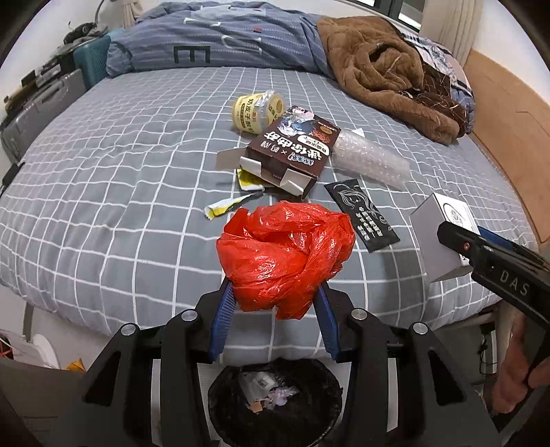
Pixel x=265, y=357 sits 18.6 cm from the camera.
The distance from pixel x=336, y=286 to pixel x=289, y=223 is 12.7 cm.
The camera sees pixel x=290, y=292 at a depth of 9.6 cm.
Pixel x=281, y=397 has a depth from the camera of 47.9 cm.
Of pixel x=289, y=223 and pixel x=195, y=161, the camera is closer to pixel x=289, y=223.
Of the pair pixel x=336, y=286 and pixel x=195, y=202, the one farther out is pixel x=195, y=202.
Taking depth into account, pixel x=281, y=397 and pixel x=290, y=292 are 61.5 cm apart.
